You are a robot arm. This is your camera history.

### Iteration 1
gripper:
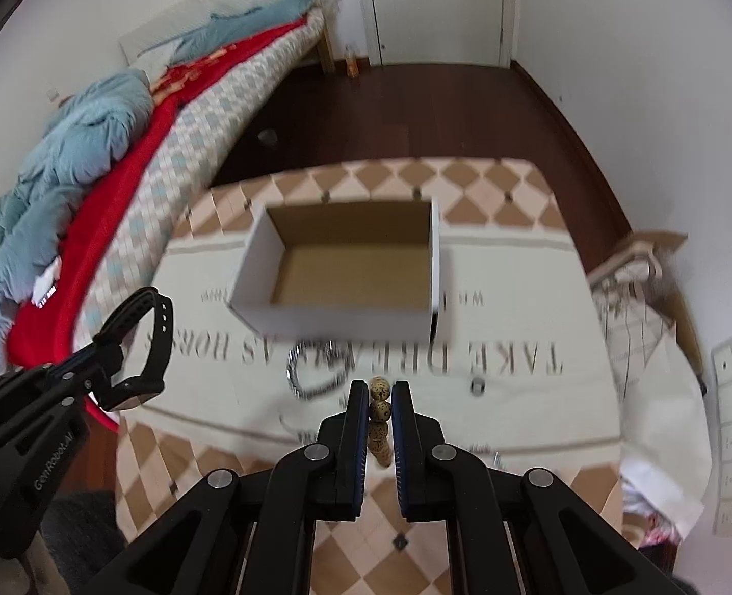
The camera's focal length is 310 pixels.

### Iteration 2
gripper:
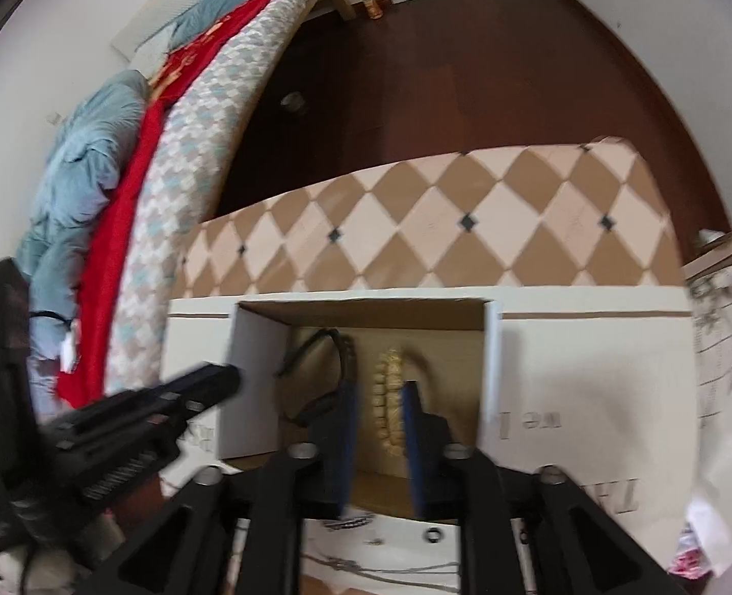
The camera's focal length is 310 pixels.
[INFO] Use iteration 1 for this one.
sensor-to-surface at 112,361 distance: 14 centimeters
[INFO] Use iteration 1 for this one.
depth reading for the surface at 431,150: 112 centimeters
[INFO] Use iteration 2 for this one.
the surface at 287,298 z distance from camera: 20 centimeters
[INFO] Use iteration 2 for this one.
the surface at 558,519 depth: 4 centimeters
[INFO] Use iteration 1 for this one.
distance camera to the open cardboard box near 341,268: 34 centimeters
